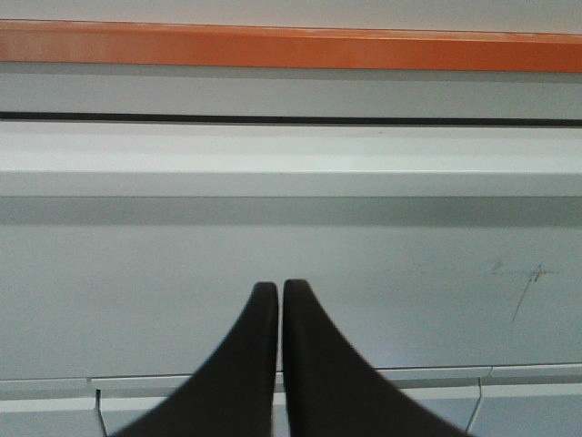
Can you tell how far the white panel seen at column 409, row 274 is from the camera? Round it. (Use absent if it's out of view.)

Approximately 14 in.

How far into the scene is the orange bar seen at column 291, row 46, counting from the camera? Round it. (Use absent if it's out of view.)

Approximately 11 in.

